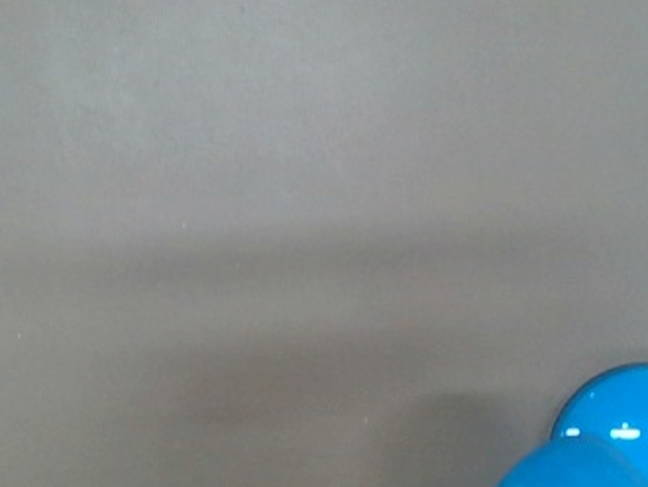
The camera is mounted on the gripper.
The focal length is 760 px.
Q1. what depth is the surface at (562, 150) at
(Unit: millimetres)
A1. 569 mm.

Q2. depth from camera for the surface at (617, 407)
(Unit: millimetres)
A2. 582 mm.

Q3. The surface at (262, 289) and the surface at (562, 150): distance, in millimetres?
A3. 242 mm.

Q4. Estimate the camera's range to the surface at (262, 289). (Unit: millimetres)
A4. 560 mm.

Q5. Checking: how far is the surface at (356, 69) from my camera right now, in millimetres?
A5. 547 mm.

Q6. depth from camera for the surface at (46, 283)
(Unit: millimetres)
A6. 543 mm.

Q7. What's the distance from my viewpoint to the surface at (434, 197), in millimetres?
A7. 564 mm.

